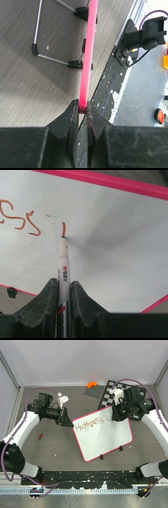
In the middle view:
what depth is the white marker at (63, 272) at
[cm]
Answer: Roughly 13.9 centimetres
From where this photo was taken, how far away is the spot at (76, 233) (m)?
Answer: Roughly 0.174 metres
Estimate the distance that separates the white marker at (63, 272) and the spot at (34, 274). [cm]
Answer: Roughly 13.9 centimetres
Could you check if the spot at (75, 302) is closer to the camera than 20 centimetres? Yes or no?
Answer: Yes
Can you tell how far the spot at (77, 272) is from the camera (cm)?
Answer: Roughly 23.2 centimetres
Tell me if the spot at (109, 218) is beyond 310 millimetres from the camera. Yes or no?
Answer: No
